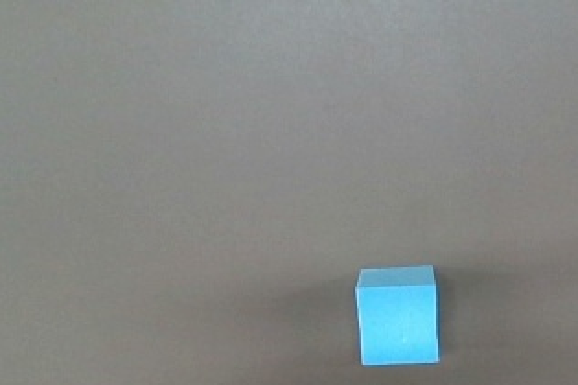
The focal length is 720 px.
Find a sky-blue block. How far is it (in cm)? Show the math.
Pixel: (394, 297)
Edges: (359, 318), (436, 313)
Size in pixels = sqrt((436 - 359)^2 + (318 - 313)^2) = 77 px
Actual size: about 5.7 cm
Distance from the camera = focal length * actual size / size in pixels = 720 * 5.7 / 77 = 53.3 cm
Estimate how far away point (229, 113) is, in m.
0.558
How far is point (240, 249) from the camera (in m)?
0.582
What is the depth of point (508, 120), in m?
0.554
